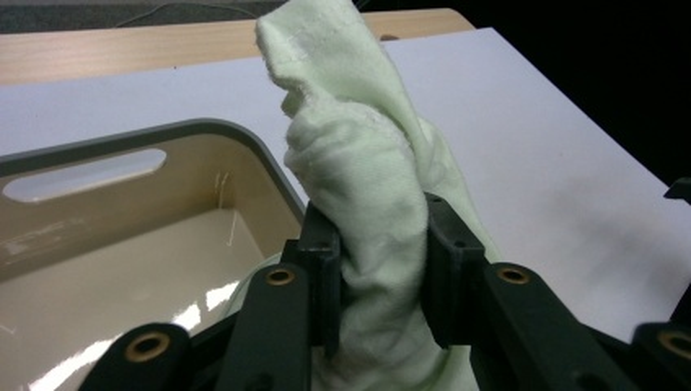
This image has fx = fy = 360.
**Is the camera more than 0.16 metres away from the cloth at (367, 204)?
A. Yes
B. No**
B

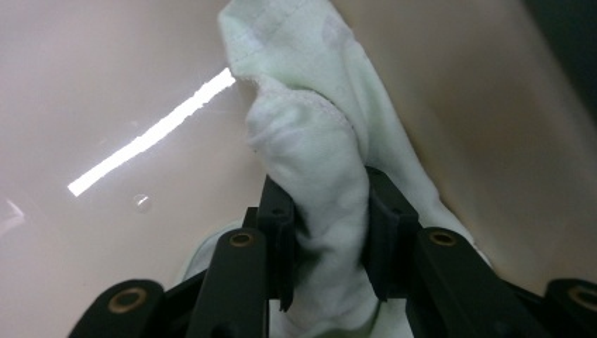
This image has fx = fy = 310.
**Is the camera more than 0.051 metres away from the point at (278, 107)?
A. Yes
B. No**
A

